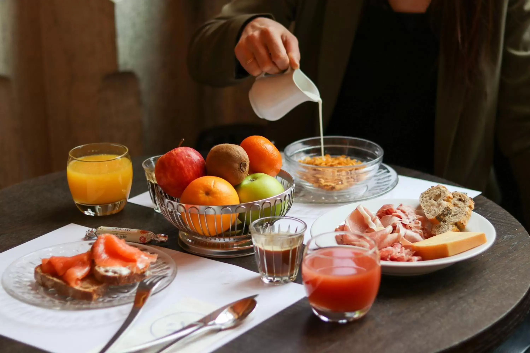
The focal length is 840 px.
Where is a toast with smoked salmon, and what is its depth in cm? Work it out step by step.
Location: (95, 269)
Edge pixels: (36, 280), (156, 256)
Size in pixels = sqrt((156 - 36)^2 + (280 - 256)^2) = 122 px
Real size ≈ 14.7 cm
Distance from the camera = focal length * real size / size in pixels = 840 * 14.7 / 122 = 101.2 cm
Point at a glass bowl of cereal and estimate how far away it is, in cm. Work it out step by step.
Location: (334, 164)
Edge pixels: (286, 162), (378, 165)
Size in pixels = sqrt((378 - 286)^2 + (165 - 162)^2) = 92 px
Real size ≈ 14.8 cm
Distance from the camera = focal length * real size / size in pixels = 840 * 14.8 / 92 = 135.1 cm
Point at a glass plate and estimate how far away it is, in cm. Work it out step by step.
Location: (371, 191)
Edge pixels: (295, 201), (397, 180)
Size in pixels = sqrt((397 - 295)^2 + (201 - 180)^2) = 104 px
Real size ≈ 16.4 cm
Distance from the camera = focal length * real size / size in pixels = 840 * 16.4 / 104 = 132.5 cm
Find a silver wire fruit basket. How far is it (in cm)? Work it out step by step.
Location: (222, 221)
Edge pixels: (179, 229), (290, 207)
Size in pixels = sqrt((290 - 179)^2 + (229 - 207)^2) = 113 px
Real size ≈ 15.0 cm
Distance from the camera = focal length * real size / size in pixels = 840 * 15.0 / 113 = 111.5 cm
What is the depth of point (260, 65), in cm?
135.5
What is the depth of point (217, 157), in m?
1.122
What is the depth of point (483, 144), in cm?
168.1
